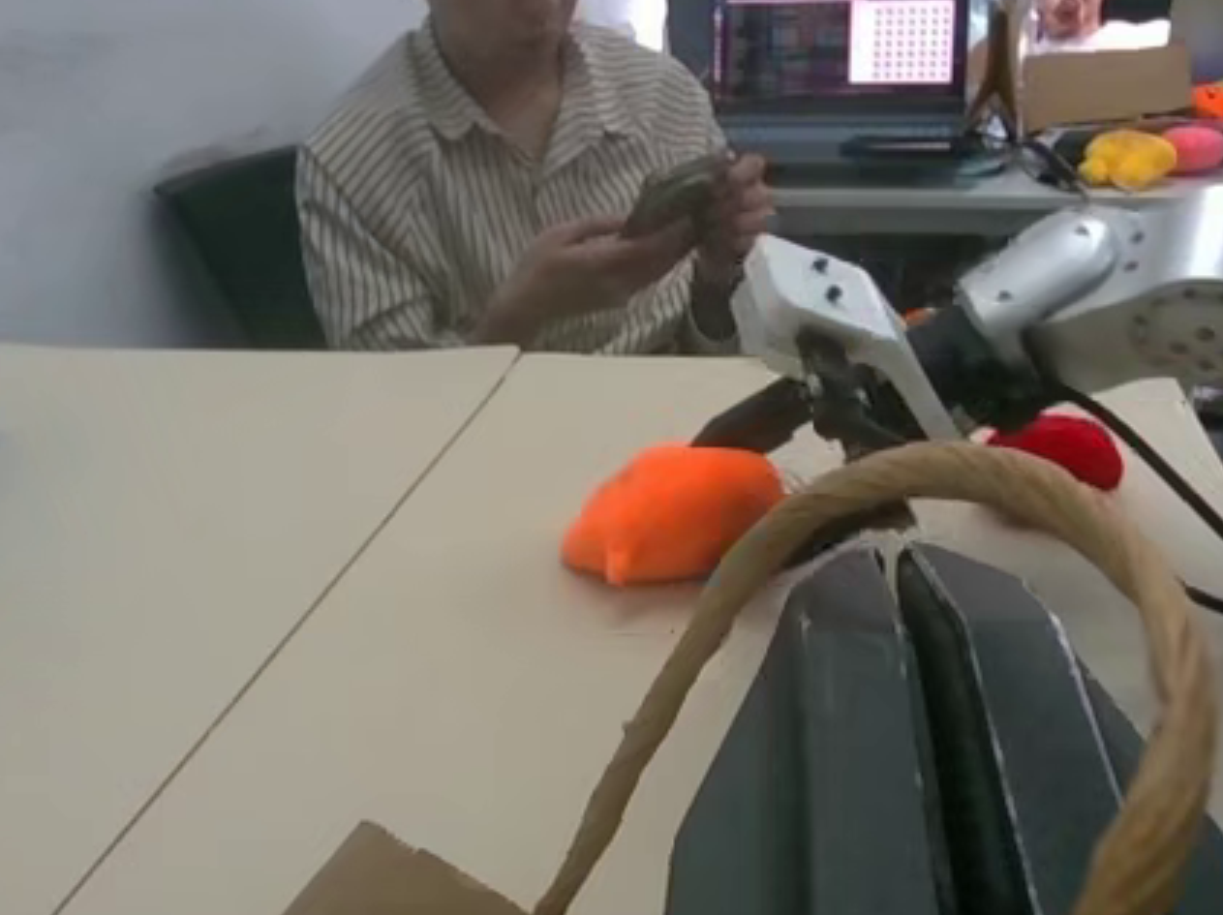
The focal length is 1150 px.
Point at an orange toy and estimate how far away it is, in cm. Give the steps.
Position in the image: (681, 506)
Endpoints: (607, 582), (728, 452)
Size in the image = sqrt((728 - 607)**2 + (582 - 452)**2) = 178 px
True size ~ 7.6 cm
Depth = focal length * true size / size in the image = 1150 * 7.6 / 178 = 49.1 cm
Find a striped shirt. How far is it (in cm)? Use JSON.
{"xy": [422, 204], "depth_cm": 92.1}
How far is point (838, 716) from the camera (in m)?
0.067
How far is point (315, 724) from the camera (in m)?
0.429
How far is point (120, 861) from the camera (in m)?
0.367
